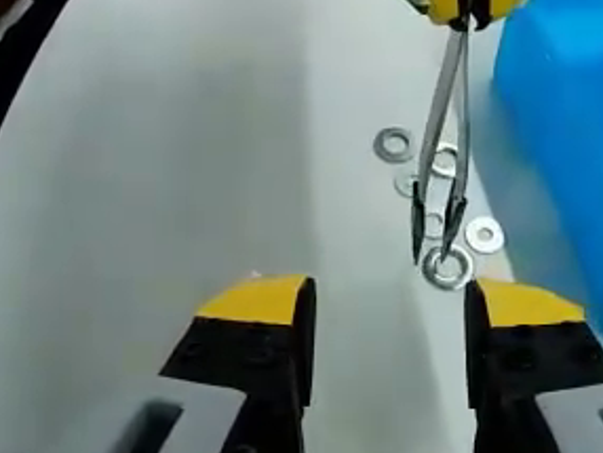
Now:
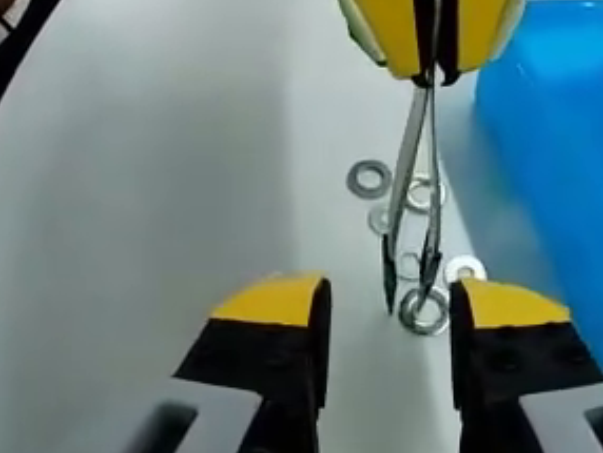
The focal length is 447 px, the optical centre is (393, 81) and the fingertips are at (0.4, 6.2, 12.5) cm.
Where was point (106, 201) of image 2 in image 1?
[131, 172]
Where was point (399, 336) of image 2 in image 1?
[423, 288]
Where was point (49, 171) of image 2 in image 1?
[73, 144]
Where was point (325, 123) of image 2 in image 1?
[346, 99]
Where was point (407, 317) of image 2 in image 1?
[430, 272]
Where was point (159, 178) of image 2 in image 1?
[183, 149]
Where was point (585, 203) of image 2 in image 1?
[596, 168]
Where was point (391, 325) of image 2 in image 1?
[416, 277]
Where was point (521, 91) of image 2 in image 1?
[537, 69]
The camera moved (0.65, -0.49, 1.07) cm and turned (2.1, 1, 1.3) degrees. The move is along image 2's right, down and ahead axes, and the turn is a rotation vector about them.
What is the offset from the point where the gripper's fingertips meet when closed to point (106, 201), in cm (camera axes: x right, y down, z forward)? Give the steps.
In image 1: (131, 172)
Lens distortion: too large to triangulate
Depth by eye ~ 16.2 cm
Right of the camera ~ -12.6 cm
Down from the camera ~ 5.3 cm
Offset = (right, down, depth) - fingertips = (-12.6, 5.3, 16.2) - (0.4, 6.2, 12.5) = (-13.0, -0.9, 3.7) cm
Between the fingers? no
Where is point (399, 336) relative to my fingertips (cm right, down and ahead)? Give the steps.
In image 1: (423, 288)
Lens distortion: too large to triangulate
Depth by eye ~ 13.5 cm
Right of the camera ~ 0.2 cm
Down from the camera ~ 8.7 cm
Offset = (right, down, depth) - fingertips = (0.2, 8.7, 13.5) - (0.4, 6.2, 12.5) = (-0.2, 2.5, 1.0) cm
Between the fingers? no
